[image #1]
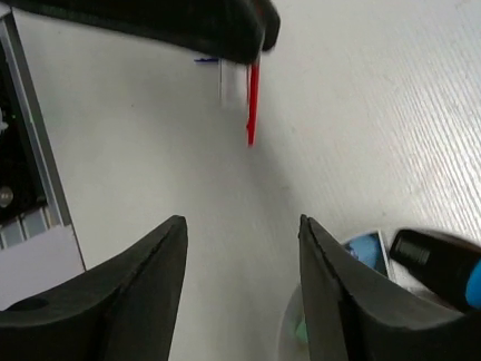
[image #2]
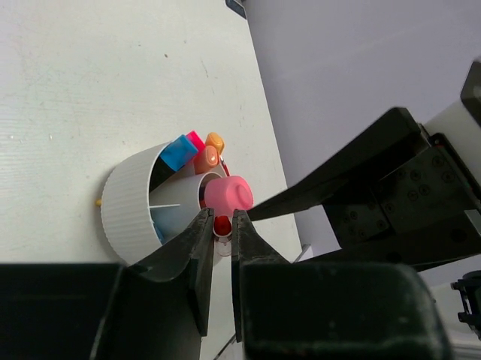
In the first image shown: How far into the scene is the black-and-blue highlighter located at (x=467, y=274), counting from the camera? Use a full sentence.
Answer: The distance between the lens and the black-and-blue highlighter located at (x=467, y=274) is 9 in.
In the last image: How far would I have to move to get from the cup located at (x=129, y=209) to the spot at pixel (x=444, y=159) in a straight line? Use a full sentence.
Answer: The distance from the cup located at (x=129, y=209) to the spot at pixel (x=444, y=159) is 10 in.
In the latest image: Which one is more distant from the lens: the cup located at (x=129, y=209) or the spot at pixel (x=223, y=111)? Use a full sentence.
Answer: Of the cup located at (x=129, y=209) and the spot at pixel (x=223, y=111), the more remote from the camera is the spot at pixel (x=223, y=111).
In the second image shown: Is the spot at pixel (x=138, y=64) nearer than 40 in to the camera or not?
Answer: yep
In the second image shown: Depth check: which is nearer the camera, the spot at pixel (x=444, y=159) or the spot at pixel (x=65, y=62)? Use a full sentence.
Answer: Checking the spot at pixel (x=444, y=159) against the spot at pixel (x=65, y=62), the one with less depth is the spot at pixel (x=444, y=159).
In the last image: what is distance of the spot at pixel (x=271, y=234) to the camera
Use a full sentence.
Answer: The distance from the camera to the spot at pixel (x=271, y=234) is 27 in.
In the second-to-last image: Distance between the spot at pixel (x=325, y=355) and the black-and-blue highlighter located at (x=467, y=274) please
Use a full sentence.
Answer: The 3D distance between the spot at pixel (x=325, y=355) and the black-and-blue highlighter located at (x=467, y=274) comes to 7 in.
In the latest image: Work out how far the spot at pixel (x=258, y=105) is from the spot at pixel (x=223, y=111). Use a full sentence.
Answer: Going straight from the spot at pixel (x=258, y=105) to the spot at pixel (x=223, y=111) covers 7 in.
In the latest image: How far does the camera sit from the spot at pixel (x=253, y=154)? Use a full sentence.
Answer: The distance from the camera to the spot at pixel (x=253, y=154) comes out to 27 in.
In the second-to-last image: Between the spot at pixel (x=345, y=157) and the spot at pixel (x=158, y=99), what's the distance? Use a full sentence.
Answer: Measured point to point, the spot at pixel (x=345, y=157) and the spot at pixel (x=158, y=99) are 7 in apart.
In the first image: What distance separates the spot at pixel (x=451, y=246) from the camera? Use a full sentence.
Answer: The spot at pixel (x=451, y=246) appears at a camera distance of 9 in.
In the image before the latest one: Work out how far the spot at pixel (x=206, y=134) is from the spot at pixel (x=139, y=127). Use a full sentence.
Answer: Going straight from the spot at pixel (x=206, y=134) to the spot at pixel (x=139, y=127) covers 3 in.
